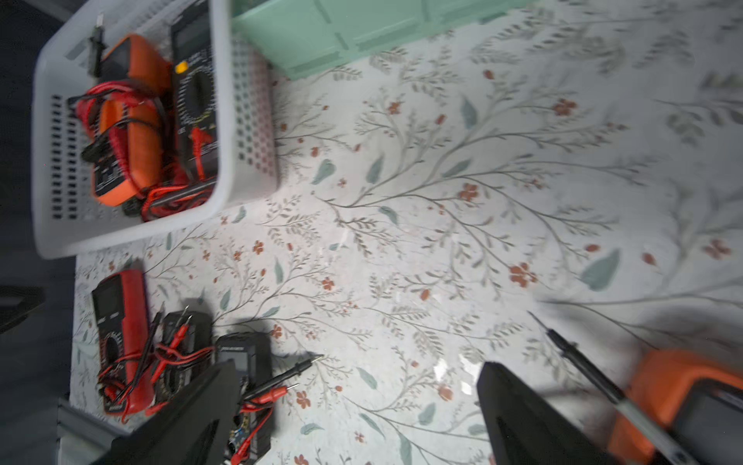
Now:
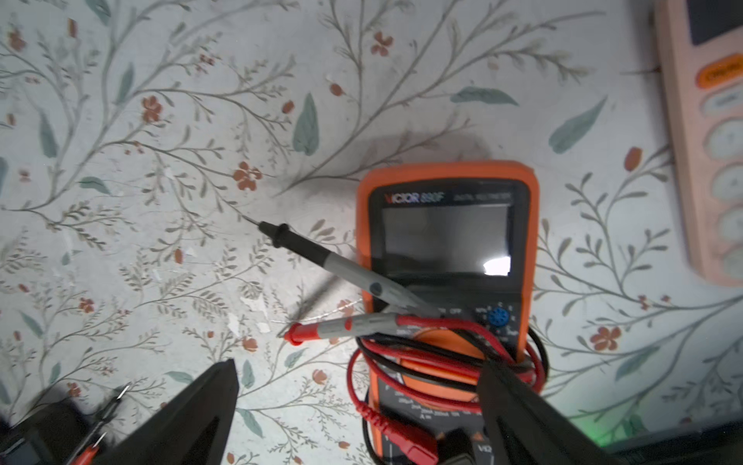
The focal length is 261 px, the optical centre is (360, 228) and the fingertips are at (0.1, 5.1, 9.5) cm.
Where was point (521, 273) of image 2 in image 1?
out of view
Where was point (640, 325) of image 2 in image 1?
out of view
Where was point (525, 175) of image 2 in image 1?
out of view
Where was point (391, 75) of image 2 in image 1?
[714, 275]
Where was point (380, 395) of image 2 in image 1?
out of view
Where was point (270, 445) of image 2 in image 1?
out of view
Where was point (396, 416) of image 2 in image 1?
out of view
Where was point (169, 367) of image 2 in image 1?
[362, 365]
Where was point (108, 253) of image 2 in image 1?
[368, 261]
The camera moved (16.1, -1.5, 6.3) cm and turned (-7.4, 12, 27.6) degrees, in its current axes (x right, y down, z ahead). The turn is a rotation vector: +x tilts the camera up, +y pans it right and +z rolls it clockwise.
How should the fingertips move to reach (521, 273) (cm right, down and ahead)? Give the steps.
In image 1: out of view, so can't triangulate
Estimated depth ~ 12.0 cm
Right of the camera ~ 7.5 cm
Down from the camera ~ 1.9 cm
Offset = (right, down, depth) - fingertips = (7.5, 1.9, 12.0) - (0.1, 5.1, 9.5) = (7.4, -3.2, 2.5) cm
Would closing now pinch that exact spot? no
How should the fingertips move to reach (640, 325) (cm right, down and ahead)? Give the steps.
In image 1: out of view, so can't triangulate
Estimated depth ~ 15.4 cm
Right of the camera ~ 16.6 cm
Down from the camera ~ 5.4 cm
Offset = (right, down, depth) - fingertips = (16.6, 5.4, 15.4) - (0.1, 5.1, 9.5) = (16.5, 0.3, 5.9) cm
Would closing now pinch that exact spot? no
